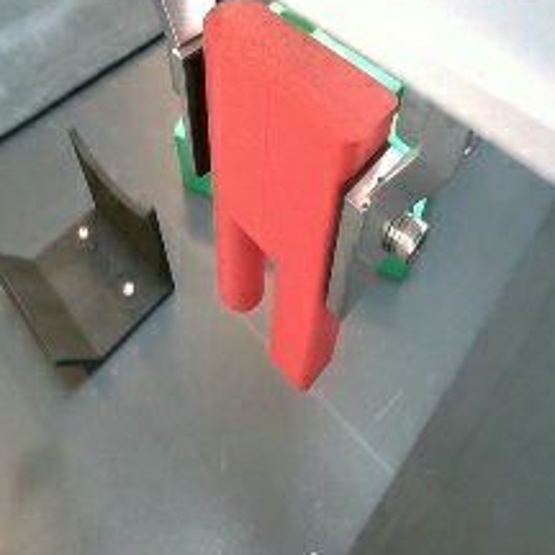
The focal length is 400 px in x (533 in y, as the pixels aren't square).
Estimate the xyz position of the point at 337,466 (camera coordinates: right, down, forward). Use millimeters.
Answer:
(41, 97, 275)

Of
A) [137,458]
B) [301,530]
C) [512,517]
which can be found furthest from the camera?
[137,458]

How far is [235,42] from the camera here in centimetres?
11.3

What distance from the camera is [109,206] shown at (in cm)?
35.5

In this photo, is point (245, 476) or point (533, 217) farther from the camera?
point (533, 217)

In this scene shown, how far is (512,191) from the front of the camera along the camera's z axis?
40.3 centimetres

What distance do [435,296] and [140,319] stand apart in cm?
24.8

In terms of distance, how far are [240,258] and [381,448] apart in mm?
171

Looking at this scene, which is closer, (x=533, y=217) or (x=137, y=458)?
(x=137, y=458)

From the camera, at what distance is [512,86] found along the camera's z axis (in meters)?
0.065

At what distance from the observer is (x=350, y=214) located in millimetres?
105

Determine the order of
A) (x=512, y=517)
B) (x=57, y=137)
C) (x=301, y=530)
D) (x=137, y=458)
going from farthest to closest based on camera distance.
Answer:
(x=57, y=137) → (x=137, y=458) → (x=301, y=530) → (x=512, y=517)

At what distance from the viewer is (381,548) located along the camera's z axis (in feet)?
0.749

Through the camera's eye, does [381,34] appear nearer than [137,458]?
Yes

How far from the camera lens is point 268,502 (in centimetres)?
26.4

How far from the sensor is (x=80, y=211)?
1.309ft

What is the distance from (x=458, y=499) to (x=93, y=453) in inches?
9.42

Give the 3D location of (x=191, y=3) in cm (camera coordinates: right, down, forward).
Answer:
(-2.7, -6.5, 12.7)

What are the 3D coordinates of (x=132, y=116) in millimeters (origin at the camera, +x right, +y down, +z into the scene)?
(-175, -145, 476)

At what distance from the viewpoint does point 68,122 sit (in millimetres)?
474

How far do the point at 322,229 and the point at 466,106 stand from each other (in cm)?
5.1

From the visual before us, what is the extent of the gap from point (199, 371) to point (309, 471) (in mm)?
102

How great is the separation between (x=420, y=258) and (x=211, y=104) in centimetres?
27.8
